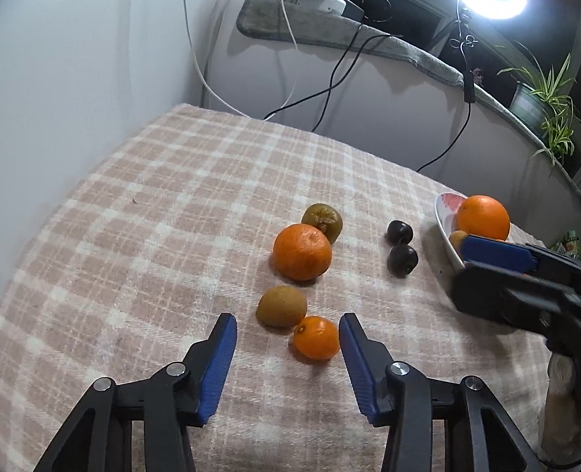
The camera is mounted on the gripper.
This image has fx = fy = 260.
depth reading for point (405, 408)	0.053m.
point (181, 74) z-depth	0.333m.
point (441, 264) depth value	0.232m.
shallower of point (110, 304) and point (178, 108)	Point (110, 304).
